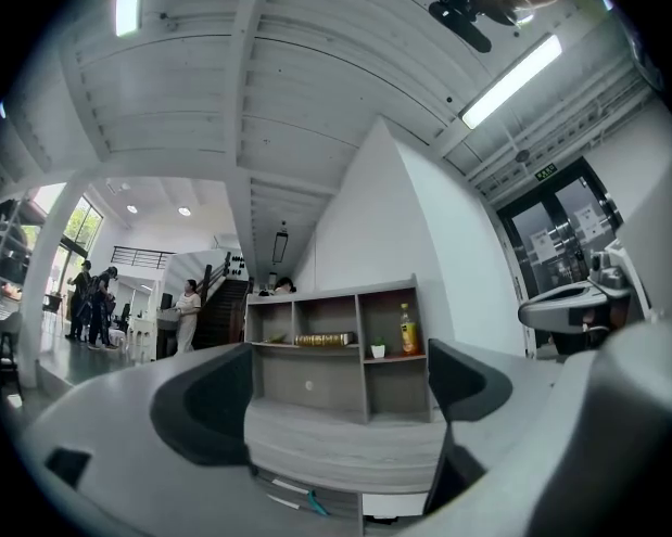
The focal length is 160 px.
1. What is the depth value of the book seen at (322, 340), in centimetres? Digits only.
62.8
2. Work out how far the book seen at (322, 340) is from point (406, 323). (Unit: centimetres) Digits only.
34.6
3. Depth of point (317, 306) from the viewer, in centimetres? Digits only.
86.2
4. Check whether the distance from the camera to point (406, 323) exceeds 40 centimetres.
Yep.
